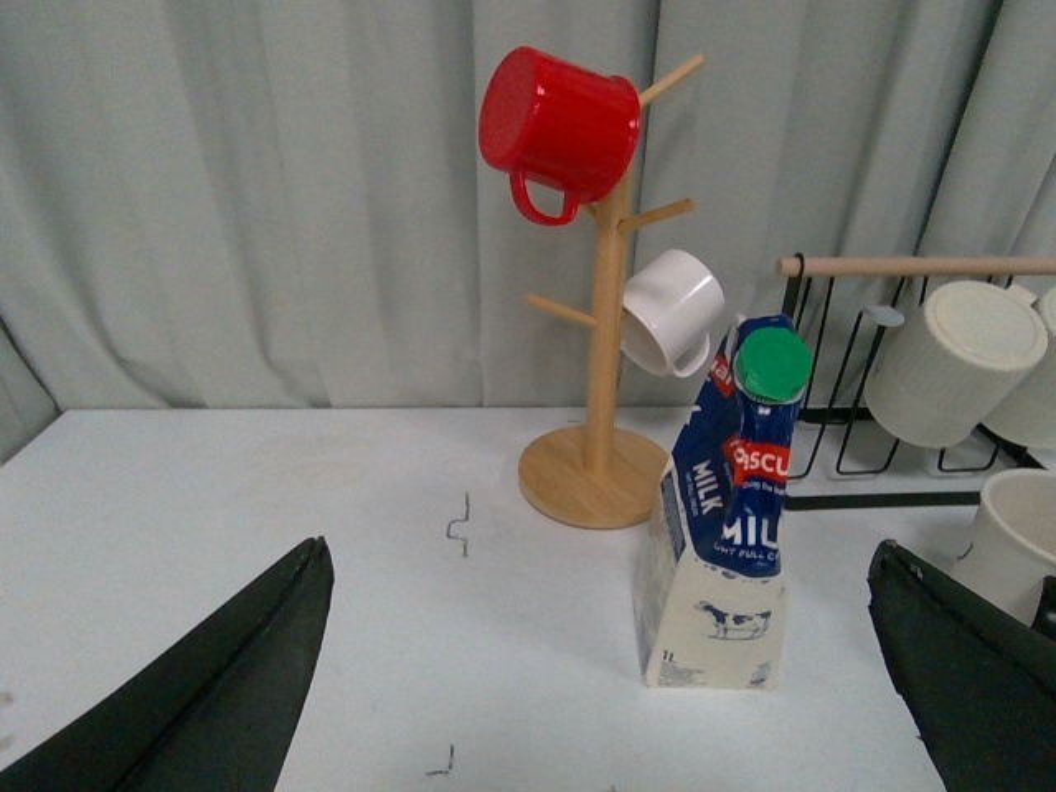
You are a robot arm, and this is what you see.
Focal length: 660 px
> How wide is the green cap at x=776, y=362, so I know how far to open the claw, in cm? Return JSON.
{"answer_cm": 2.8}
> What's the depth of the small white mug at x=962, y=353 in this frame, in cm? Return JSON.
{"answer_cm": 40.3}
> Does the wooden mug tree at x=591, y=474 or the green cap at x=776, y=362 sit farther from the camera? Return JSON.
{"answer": "wooden mug tree"}
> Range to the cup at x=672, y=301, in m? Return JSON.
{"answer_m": 0.451}
